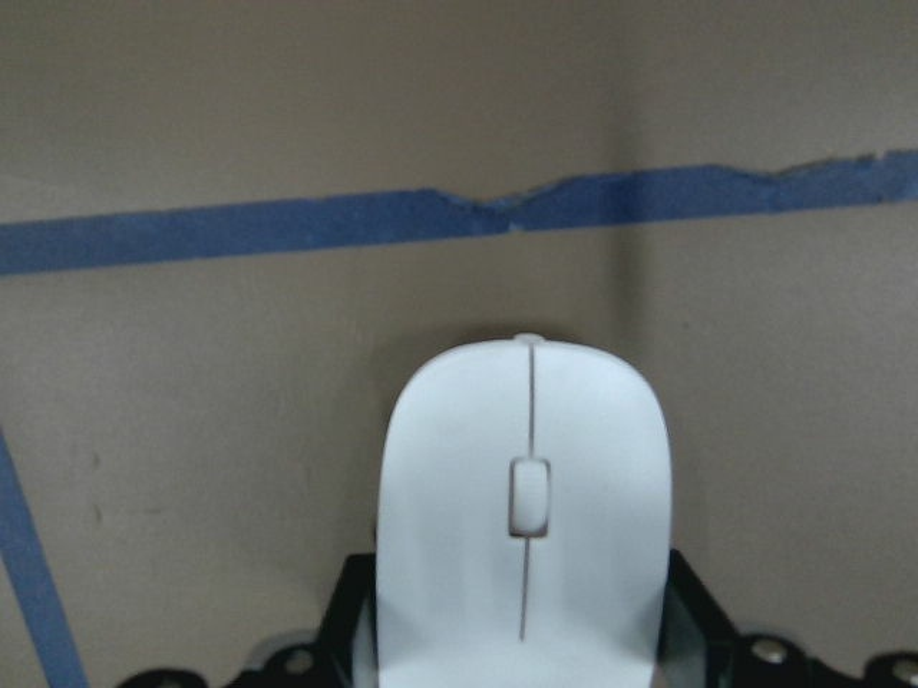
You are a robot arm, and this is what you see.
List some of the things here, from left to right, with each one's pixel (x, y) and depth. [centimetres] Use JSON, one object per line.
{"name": "blue tape strip", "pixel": [29, 575], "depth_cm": 15.6}
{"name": "blue tape strip", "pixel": [690, 192], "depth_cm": 13.0}

